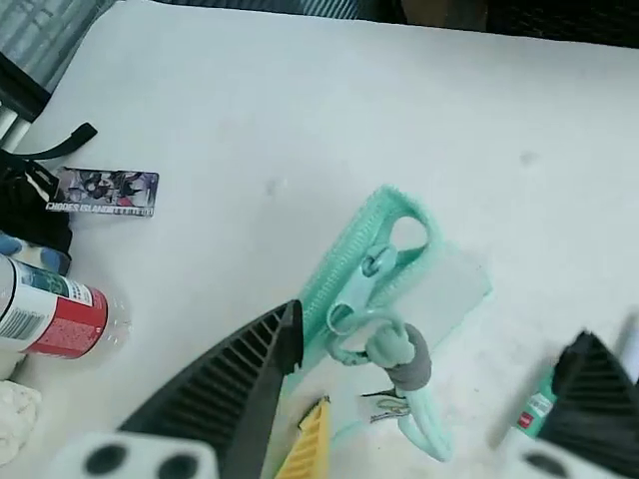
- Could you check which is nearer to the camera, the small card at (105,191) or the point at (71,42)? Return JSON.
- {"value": "small card at (105,191)"}
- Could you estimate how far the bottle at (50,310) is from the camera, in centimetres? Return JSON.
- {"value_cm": 33.0}
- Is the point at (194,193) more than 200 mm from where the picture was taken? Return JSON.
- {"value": true}
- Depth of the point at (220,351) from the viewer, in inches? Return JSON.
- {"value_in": 4.4}
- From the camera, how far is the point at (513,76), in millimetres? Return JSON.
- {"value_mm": 394}
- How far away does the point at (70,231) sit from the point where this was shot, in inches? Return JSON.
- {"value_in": 18.7}
